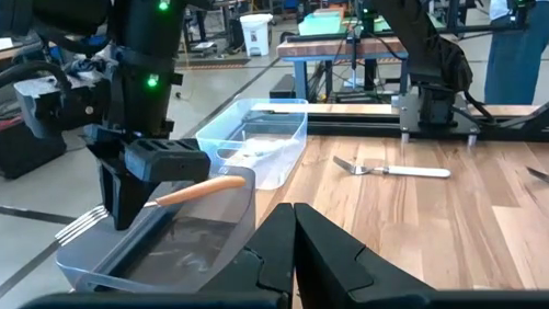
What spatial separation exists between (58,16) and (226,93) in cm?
382.2

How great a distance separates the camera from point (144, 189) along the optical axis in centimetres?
30.9

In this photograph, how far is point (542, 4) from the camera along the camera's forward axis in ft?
4.643

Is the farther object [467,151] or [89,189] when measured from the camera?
[89,189]

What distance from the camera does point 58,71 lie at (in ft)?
0.811

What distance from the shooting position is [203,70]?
5.082 meters

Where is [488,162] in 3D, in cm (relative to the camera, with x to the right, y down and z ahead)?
(32.9, 1.3, 55.5)

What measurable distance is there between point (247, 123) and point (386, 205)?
34.7 cm

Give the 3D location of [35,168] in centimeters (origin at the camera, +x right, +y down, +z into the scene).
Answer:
(-187.9, 10.8, 270.4)

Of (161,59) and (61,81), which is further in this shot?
(161,59)

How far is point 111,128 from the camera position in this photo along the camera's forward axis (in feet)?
0.916

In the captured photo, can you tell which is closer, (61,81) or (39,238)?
(61,81)

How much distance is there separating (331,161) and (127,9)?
415 mm

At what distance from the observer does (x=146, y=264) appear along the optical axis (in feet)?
1.337

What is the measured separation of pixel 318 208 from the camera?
485 millimetres

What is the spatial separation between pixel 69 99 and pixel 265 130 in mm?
501

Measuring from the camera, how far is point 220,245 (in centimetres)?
43.0

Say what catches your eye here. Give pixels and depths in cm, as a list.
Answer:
- grey bin (167, 253): 42.4 cm
